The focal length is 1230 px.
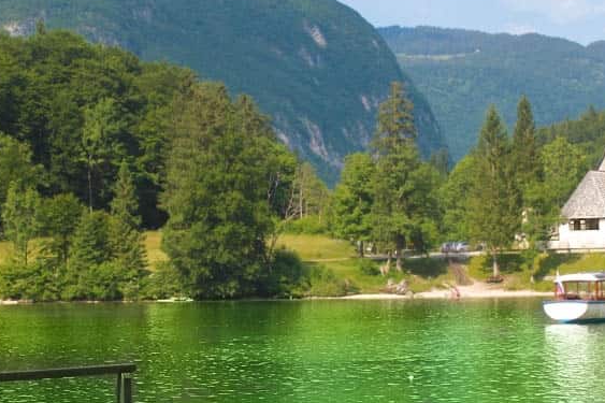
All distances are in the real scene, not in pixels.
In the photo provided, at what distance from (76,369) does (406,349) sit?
37219mm

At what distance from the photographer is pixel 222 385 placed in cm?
4405

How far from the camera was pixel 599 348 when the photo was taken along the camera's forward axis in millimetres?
58780

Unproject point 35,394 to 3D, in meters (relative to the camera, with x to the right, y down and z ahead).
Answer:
(-9.31, 6.75, 42.68)

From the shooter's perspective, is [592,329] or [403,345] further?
[592,329]

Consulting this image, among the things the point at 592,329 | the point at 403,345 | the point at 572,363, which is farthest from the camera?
the point at 592,329

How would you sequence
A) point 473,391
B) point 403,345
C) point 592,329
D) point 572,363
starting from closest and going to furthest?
point 473,391 → point 572,363 → point 403,345 → point 592,329

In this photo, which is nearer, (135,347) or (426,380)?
(426,380)

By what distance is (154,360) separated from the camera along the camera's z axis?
176 ft

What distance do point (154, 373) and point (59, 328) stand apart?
28633 millimetres

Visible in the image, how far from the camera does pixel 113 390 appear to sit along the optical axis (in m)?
43.7

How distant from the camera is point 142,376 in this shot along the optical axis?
47.1 m

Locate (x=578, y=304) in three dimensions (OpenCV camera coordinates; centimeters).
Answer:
(1745, 652, 7728)

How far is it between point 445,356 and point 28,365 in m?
18.0

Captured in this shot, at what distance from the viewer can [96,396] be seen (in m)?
42.3

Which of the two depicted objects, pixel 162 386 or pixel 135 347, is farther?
pixel 135 347

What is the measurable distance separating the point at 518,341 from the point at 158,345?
1849 cm

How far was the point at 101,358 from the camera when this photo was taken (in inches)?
2109

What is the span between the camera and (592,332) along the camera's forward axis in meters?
70.6

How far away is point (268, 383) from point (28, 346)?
795 inches

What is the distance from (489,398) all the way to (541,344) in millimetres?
22215

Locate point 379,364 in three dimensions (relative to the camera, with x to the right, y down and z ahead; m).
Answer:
(3.21, 6.78, 50.73)

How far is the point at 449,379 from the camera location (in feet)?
147
